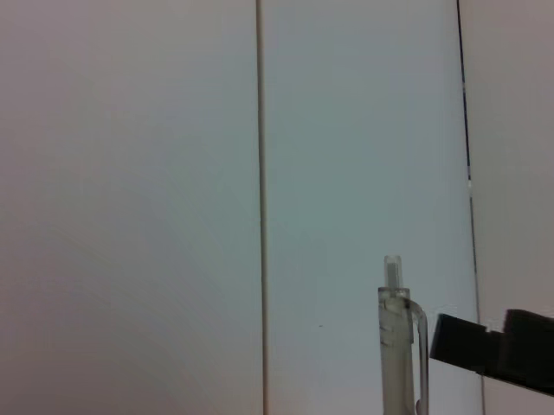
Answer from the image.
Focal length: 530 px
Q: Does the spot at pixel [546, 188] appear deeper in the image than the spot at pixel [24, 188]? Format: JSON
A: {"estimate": true}
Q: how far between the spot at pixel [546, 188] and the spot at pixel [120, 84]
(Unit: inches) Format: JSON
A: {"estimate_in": 21.5}
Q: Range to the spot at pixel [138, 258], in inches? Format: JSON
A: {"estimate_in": 16.2}
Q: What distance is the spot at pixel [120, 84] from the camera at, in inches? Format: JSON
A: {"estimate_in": 16.3}
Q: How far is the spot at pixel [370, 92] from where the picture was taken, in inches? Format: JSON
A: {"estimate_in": 24.3}
